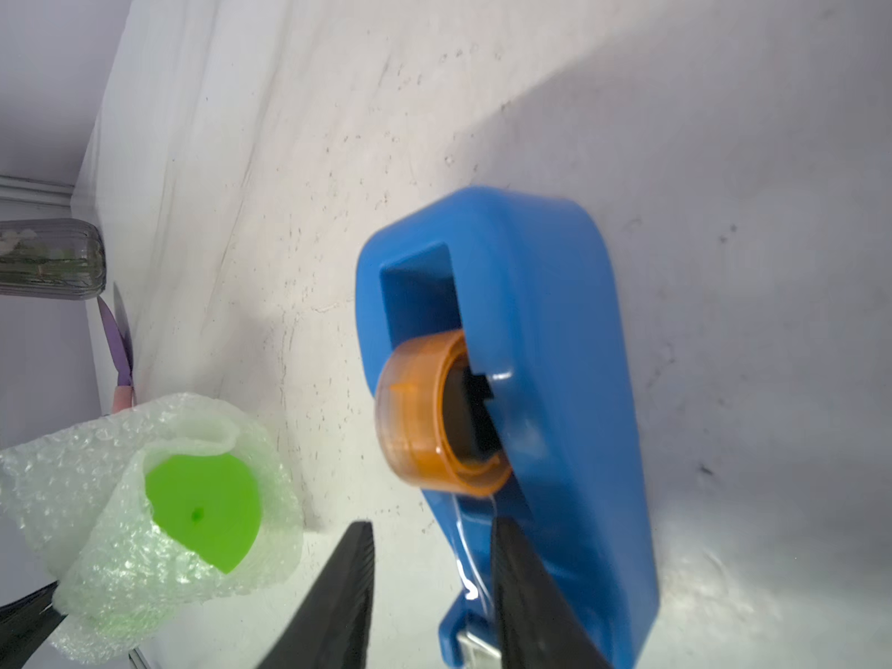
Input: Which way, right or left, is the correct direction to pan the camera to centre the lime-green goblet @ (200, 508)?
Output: Left
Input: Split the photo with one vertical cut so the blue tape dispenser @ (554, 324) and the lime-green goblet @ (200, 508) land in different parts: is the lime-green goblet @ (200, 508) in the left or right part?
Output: Left
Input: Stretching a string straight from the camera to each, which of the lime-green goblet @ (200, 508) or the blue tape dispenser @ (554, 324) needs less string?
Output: The blue tape dispenser
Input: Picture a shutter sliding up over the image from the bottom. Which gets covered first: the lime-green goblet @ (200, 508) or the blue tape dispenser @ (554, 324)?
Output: The lime-green goblet
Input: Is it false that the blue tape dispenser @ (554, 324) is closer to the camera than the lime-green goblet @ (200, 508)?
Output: No
